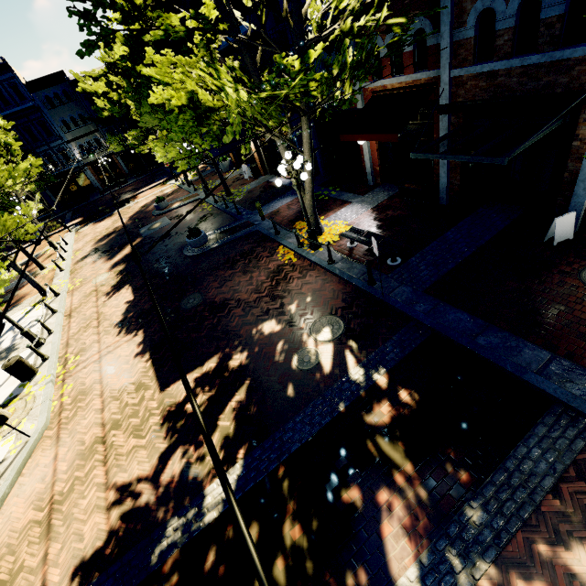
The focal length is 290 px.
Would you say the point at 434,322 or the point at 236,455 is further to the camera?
the point at 434,322

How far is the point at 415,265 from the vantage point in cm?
909

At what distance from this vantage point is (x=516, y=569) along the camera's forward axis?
3996 mm

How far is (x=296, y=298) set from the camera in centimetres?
982

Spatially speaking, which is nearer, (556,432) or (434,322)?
(556,432)

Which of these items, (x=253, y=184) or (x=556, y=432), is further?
(x=253, y=184)

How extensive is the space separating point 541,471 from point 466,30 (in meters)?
10.4

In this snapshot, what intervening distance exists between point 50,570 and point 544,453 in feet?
30.8

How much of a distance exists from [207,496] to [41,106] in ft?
150

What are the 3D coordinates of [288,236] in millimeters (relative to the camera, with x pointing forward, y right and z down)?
(13031, -183, -2504)

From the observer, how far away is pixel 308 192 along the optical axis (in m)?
11.1

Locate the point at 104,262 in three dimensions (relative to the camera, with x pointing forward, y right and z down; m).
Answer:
(18.08, -11.61, -1.89)

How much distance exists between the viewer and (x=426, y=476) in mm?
5082

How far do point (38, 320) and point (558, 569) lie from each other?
55.2ft

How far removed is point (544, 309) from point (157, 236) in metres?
19.2

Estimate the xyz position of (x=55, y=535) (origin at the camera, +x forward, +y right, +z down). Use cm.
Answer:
(626, -508, 518)

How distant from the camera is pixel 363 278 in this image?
367 inches

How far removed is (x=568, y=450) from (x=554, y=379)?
1.26 metres

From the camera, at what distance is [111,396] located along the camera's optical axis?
8.94 metres

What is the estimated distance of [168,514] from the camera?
19.3ft

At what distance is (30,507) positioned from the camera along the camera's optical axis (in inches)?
273

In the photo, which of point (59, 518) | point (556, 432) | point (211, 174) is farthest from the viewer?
point (211, 174)

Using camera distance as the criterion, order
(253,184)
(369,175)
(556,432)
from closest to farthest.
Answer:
(556,432) → (369,175) → (253,184)
